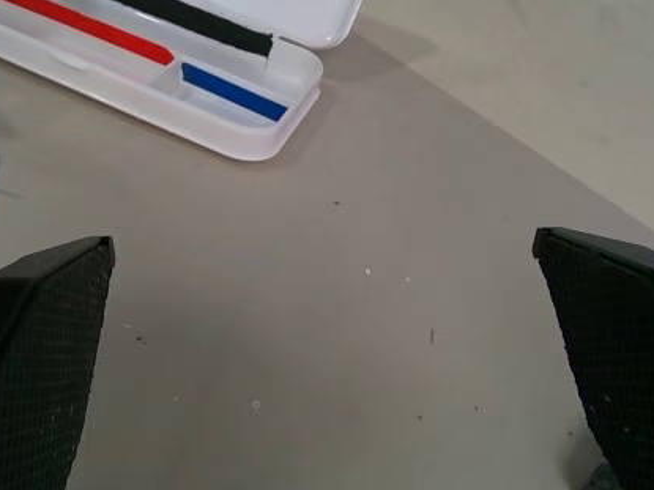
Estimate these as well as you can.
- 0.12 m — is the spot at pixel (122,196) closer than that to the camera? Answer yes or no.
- no
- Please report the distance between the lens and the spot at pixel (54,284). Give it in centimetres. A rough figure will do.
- 8 cm
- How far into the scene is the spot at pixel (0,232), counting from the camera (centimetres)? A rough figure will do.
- 22 cm
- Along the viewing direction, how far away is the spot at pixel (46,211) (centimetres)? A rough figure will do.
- 23 cm
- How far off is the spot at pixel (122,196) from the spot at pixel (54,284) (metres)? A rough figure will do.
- 0.18 m
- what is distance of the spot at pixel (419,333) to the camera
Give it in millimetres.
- 227 mm
